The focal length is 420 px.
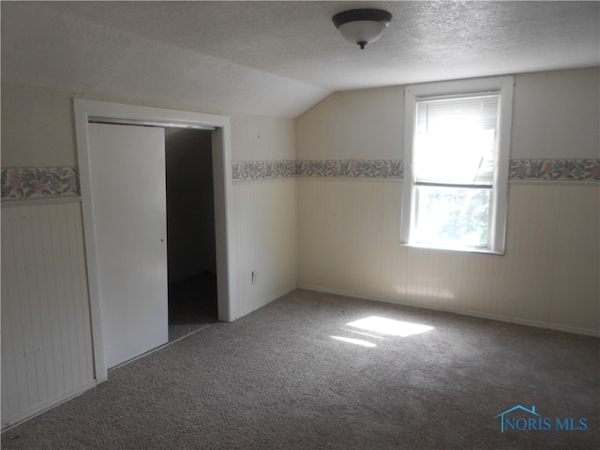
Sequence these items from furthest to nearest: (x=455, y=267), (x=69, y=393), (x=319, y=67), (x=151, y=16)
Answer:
(x=455, y=267) → (x=319, y=67) → (x=69, y=393) → (x=151, y=16)

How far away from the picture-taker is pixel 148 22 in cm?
210

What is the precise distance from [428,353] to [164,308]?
211cm

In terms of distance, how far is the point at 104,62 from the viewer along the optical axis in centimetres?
242

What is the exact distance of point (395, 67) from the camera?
127 inches

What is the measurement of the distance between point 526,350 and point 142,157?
10.7 feet

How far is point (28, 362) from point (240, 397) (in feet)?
4.07

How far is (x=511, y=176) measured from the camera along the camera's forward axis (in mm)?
3615

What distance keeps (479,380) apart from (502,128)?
2078mm

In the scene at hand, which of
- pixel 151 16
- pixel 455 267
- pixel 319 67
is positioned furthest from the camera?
pixel 455 267

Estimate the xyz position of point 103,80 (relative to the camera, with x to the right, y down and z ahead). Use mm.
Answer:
(-1197, -883, 2564)

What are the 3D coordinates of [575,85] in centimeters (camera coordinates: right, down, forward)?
(218, -110, 333)

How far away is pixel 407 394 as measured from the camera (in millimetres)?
2678

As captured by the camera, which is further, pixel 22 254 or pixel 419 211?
pixel 419 211

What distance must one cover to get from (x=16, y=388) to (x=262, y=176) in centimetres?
256

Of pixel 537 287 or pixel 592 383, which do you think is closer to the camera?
pixel 592 383

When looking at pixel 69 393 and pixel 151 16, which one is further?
pixel 69 393

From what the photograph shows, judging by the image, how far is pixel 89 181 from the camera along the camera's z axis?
265cm

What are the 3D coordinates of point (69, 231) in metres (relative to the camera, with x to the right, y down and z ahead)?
(-1.41, 0.04, 2.57)

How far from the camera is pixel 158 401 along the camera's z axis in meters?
2.62

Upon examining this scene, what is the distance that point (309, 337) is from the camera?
353cm

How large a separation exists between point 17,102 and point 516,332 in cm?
393

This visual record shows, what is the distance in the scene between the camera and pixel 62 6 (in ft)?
6.07
